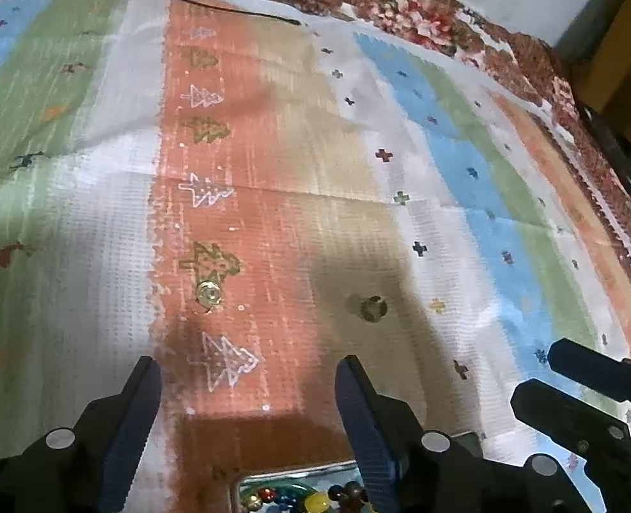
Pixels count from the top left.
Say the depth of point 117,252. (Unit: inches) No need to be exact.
approx. 9in
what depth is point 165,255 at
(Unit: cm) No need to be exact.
approx. 25cm
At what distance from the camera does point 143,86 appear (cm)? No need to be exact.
approx. 34cm
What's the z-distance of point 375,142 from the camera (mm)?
approx. 422mm
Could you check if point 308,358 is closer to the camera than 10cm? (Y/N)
N
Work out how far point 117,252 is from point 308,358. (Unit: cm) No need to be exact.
approx. 14cm
